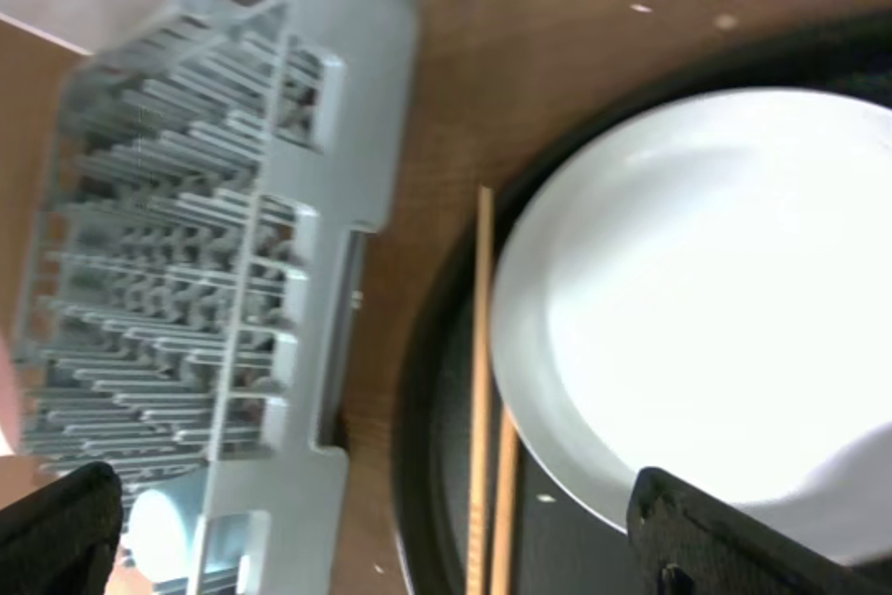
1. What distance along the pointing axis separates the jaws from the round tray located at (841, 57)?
It's 15.3 cm.
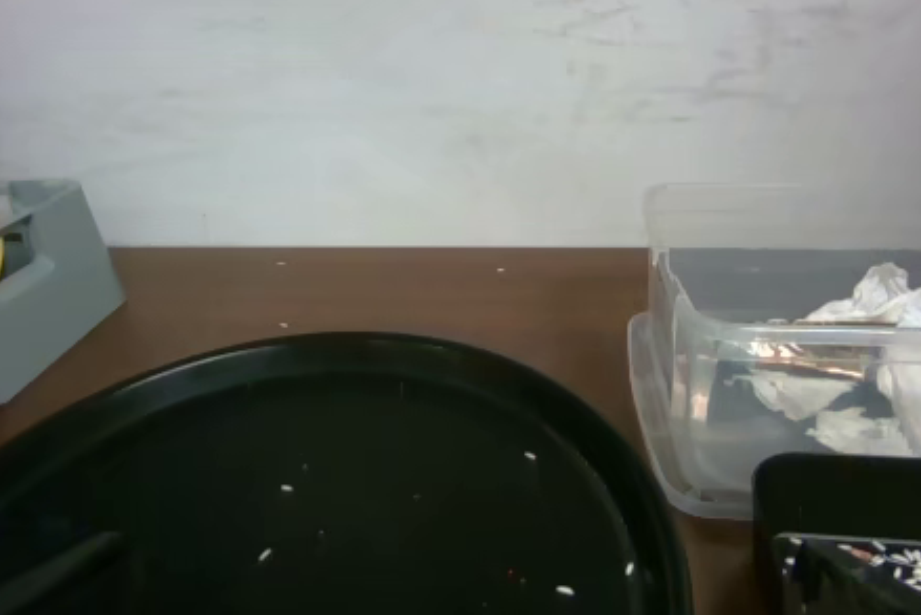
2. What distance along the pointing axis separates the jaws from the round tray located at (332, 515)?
It's 19.5 cm.
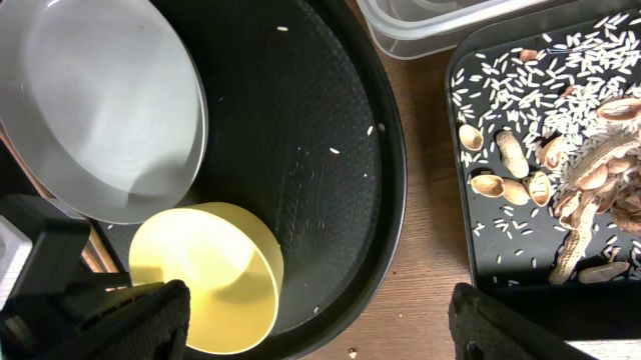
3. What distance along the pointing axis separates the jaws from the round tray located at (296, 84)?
It's 15.6 cm.
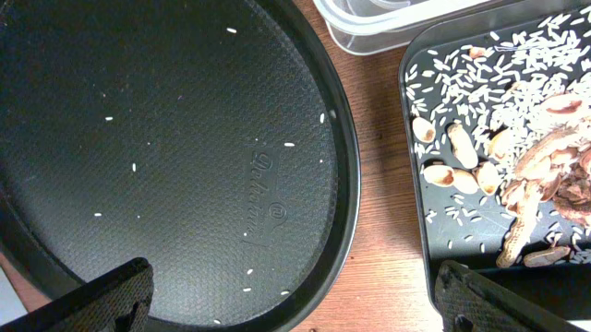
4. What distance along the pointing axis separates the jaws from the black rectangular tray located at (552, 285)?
It's 8.0 cm.
